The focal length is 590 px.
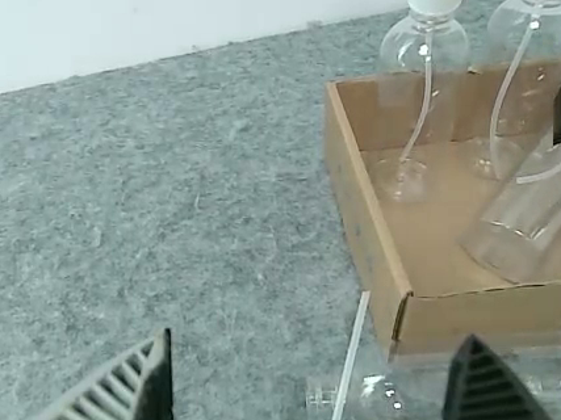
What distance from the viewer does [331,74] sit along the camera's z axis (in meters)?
0.484

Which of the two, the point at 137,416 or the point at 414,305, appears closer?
the point at 137,416

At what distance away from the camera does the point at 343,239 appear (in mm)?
349

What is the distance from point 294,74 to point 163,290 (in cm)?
23.6

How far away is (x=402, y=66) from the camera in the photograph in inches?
12.60

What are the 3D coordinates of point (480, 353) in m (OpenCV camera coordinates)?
(0.040, 0.029, 0.120)

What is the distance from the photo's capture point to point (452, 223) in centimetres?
36.2

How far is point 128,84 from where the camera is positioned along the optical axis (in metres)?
0.484

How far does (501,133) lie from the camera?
0.389 metres

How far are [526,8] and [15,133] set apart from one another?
35.2cm

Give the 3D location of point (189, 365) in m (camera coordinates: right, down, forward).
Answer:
(-0.045, 0.078, 0.289)

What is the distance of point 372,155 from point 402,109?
0.167ft

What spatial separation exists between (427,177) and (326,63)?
0.162 meters

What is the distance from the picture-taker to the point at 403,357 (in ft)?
0.900

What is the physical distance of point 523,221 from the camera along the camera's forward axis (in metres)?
0.346

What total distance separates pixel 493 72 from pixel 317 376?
8.32 inches

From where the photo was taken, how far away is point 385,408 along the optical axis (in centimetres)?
26.3

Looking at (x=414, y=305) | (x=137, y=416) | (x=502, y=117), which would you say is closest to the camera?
(x=137, y=416)

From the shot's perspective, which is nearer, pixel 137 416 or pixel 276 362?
pixel 137 416

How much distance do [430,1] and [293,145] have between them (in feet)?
0.501

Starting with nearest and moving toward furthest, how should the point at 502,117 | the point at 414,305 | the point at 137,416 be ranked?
1. the point at 137,416
2. the point at 414,305
3. the point at 502,117

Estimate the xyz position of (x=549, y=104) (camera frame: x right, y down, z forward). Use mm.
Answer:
(160, -62, 372)

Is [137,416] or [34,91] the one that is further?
[34,91]
